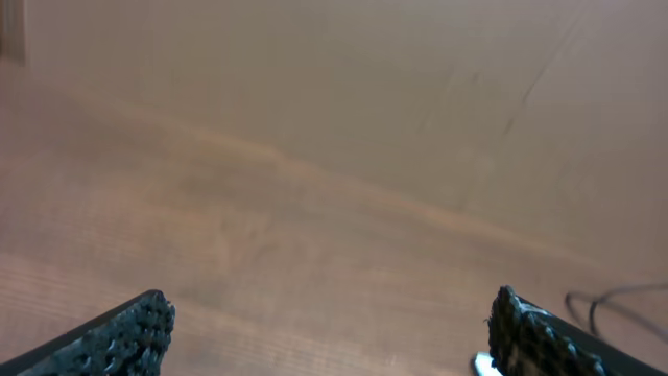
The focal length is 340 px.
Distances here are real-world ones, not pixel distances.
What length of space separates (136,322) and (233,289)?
24.9 centimetres

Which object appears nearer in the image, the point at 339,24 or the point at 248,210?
the point at 248,210

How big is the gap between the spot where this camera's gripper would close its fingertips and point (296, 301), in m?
0.251

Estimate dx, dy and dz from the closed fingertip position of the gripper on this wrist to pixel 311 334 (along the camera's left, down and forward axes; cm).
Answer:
(2.0, 9.7, 20.8)

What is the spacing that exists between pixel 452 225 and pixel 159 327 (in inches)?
22.73

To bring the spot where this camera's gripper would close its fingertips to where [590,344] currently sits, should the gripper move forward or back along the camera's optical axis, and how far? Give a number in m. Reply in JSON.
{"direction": "back", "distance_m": 0.031}

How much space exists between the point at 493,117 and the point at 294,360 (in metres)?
0.515

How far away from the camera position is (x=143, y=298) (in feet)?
0.277

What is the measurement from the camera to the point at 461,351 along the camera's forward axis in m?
0.348

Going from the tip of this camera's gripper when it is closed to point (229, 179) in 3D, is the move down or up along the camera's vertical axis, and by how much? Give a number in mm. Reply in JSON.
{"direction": "up", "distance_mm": 47}

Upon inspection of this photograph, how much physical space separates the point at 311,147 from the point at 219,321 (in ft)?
1.269

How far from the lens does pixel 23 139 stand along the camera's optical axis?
39.9 centimetres

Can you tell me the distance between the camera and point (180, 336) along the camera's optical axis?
260 mm

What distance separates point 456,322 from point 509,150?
14.49 inches

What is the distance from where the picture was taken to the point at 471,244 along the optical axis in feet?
1.842

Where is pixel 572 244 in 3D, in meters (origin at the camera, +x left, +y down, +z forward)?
(-0.499, 0.118, 0.706)

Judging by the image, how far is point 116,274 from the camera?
28.7 centimetres

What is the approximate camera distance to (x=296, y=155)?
62.4cm

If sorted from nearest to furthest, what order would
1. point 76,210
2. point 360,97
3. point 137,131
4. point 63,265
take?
point 63,265, point 76,210, point 137,131, point 360,97

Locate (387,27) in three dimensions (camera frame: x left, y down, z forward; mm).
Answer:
(-83, -253, 530)

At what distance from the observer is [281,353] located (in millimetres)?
277

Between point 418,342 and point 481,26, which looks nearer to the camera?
point 418,342

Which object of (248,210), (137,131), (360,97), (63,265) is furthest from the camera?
(360,97)

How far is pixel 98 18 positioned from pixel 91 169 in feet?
0.968

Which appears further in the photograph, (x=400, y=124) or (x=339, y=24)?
(x=400, y=124)

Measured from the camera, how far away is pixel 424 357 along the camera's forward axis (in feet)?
1.064

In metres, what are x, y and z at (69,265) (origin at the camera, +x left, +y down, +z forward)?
(0.220, 0.064, 0.279)
